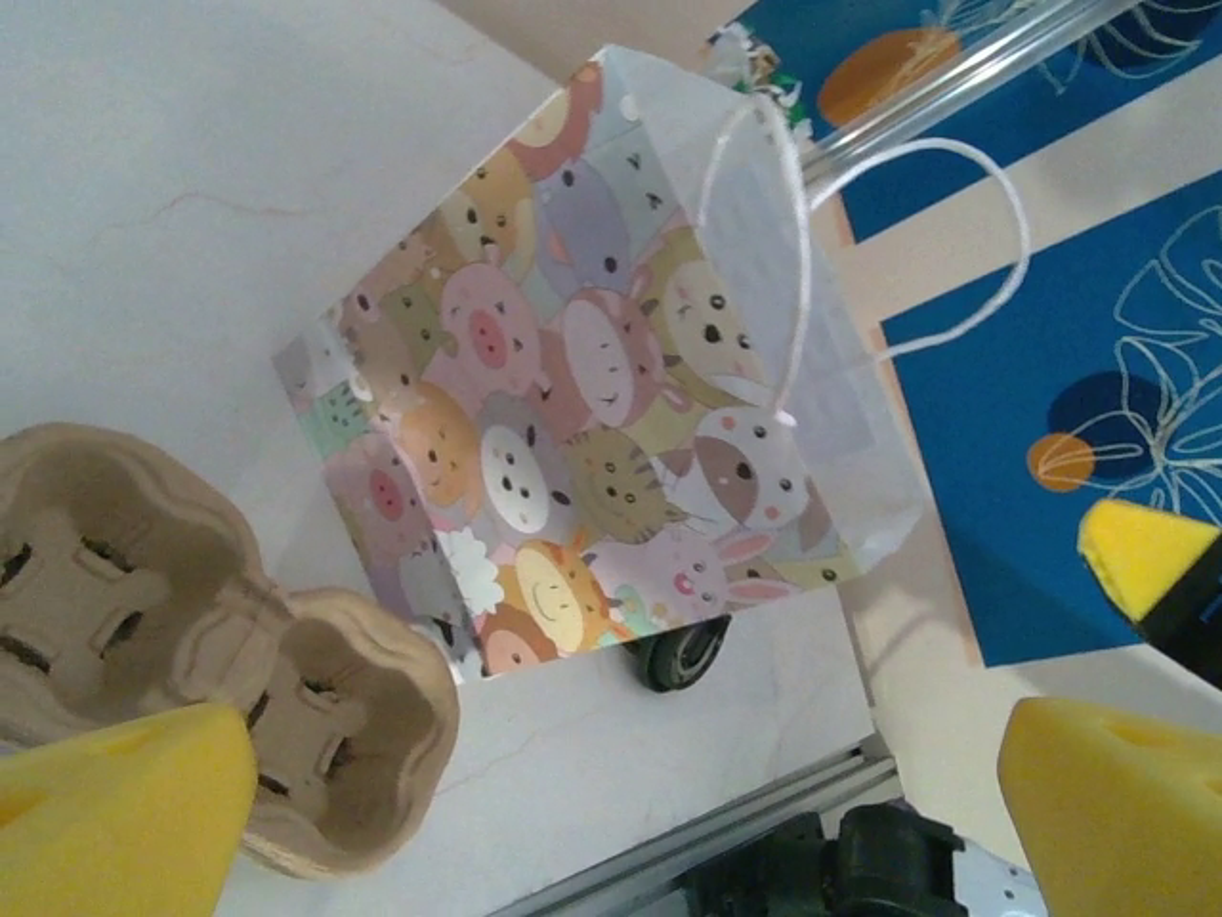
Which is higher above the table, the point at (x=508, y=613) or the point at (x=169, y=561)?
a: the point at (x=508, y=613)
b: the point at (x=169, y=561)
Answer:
a: the point at (x=508, y=613)
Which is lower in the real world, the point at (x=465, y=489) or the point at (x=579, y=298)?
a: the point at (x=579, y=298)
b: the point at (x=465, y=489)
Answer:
b: the point at (x=465, y=489)
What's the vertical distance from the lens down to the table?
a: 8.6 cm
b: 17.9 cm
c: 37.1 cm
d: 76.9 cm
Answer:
c: 37.1 cm
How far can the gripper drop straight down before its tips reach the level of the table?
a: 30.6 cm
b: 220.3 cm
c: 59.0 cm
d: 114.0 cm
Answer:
a: 30.6 cm
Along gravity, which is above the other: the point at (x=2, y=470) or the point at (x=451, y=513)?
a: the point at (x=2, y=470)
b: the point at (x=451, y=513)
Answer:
b: the point at (x=451, y=513)
